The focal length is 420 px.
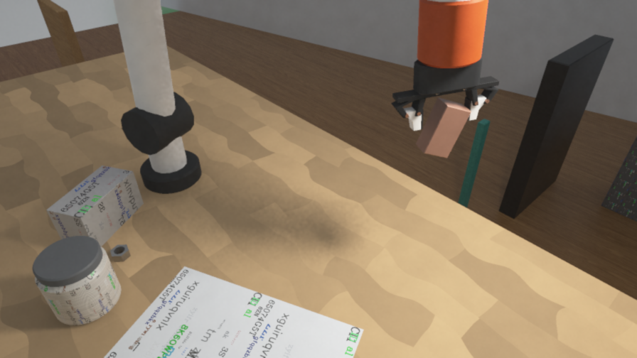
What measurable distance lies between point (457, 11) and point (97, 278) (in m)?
0.545

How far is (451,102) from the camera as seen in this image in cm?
52.5

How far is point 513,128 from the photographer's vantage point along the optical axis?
265.4 cm

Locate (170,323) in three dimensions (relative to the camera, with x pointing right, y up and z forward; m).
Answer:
(-0.205, -0.201, 0.582)

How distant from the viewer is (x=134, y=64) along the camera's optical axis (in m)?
0.680

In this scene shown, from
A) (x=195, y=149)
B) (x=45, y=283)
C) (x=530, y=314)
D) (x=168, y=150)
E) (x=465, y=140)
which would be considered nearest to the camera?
(x=45, y=283)

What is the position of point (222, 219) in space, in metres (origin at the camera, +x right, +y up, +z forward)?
(-0.172, -0.072, 0.756)

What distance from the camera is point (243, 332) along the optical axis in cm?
57.1

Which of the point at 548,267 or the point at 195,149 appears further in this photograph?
the point at 195,149

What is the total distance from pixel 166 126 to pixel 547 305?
67.6cm

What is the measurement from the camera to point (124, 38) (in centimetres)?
65.6

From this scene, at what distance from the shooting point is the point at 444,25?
1.425ft

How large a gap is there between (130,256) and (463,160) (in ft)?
6.661

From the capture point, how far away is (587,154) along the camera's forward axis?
7.896ft

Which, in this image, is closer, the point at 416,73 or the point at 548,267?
the point at 416,73

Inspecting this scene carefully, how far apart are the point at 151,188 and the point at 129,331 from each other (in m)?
0.312

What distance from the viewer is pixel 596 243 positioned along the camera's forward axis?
6.015 ft
